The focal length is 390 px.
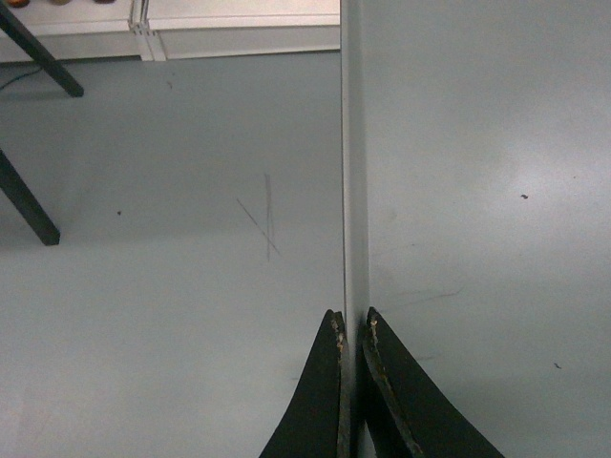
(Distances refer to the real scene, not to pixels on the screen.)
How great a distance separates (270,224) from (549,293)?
0.957 meters

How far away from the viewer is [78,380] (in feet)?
2.842

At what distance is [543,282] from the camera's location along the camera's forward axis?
0.365ft

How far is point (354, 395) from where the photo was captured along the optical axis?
88mm

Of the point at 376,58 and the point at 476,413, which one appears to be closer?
the point at 476,413

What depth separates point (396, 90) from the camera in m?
0.128

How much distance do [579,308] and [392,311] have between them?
5.7 cm

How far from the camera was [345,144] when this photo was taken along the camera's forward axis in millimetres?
103

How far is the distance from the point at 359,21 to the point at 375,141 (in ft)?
0.154

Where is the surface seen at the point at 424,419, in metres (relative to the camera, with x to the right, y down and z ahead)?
(0.019, 0.032, 0.068)

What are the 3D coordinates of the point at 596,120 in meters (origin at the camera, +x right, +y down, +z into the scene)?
(0.092, -0.039, 0.126)

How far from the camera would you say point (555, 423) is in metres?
0.101

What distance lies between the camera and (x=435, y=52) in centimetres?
12.9

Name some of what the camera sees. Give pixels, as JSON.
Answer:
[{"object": "grey floor", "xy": [172, 239]}]

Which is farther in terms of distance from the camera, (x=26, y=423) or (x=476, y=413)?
(x=26, y=423)

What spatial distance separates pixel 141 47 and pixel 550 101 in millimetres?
1450

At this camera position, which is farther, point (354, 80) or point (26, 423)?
point (26, 423)

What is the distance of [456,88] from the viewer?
12.6 centimetres
